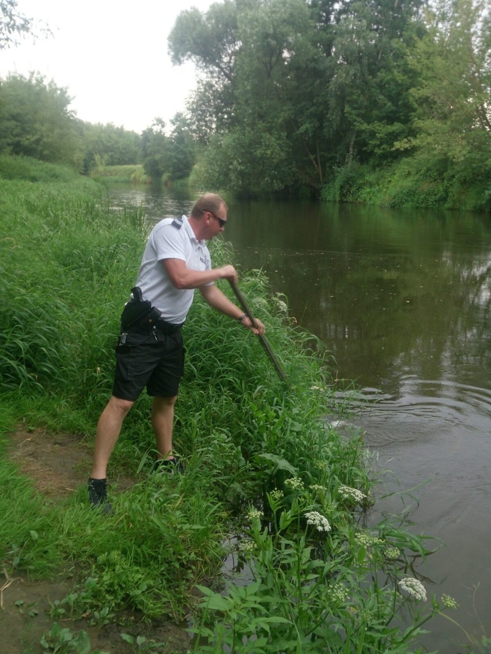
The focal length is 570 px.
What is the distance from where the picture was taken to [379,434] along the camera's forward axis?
204 inches

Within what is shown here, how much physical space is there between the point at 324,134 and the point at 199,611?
1422 inches

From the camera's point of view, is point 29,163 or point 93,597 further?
point 29,163

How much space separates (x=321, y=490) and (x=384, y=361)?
399 cm

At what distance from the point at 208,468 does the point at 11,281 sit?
291 cm

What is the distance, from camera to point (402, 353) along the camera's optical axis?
7.53 metres

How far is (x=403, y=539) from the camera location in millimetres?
3311

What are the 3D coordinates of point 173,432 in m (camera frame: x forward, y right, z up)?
(4.33, -0.54, -0.80)

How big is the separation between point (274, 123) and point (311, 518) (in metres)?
35.5

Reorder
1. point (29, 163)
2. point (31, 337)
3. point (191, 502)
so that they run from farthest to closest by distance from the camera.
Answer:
point (29, 163), point (31, 337), point (191, 502)

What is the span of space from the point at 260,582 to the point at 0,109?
32.6 m

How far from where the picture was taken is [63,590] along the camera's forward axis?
251 centimetres

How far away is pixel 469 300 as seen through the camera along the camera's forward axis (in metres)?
10.2

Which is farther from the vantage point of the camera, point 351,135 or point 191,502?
point 351,135

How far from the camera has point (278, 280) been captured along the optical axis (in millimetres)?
11625

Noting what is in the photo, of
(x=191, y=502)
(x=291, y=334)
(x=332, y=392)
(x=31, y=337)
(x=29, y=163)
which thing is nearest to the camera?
(x=191, y=502)

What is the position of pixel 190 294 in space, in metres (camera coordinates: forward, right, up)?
(3.53, -0.34, 0.20)

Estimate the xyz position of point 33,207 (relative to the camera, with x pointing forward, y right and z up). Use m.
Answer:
(11.38, -4.20, 2.37)

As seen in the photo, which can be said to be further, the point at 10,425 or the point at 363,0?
the point at 363,0

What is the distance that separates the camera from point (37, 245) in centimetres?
763

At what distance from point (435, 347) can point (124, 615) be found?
6.19 m

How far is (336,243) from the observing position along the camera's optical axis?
16.7 m

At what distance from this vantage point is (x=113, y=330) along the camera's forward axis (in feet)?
16.0
